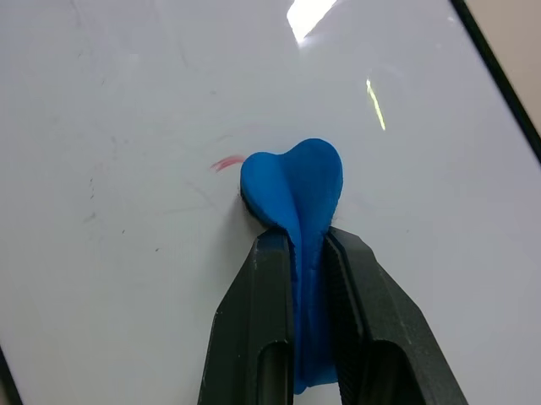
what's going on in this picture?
a dark gripper is pinching a folded blue piece of soft-looking material above a shiny white surface with a few marks on it.
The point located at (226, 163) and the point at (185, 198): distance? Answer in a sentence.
Going straight from the point located at (226, 163) to the point at (185, 198) covers 0.019 m.
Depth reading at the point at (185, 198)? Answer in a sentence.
In this image, the depth of the point at (185, 198) is roughly 0.118 m.
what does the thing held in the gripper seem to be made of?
it looks like soft fabric or felt.
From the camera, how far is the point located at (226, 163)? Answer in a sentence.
In camera coordinates, the point located at (226, 163) has a depth of 0.120 m.
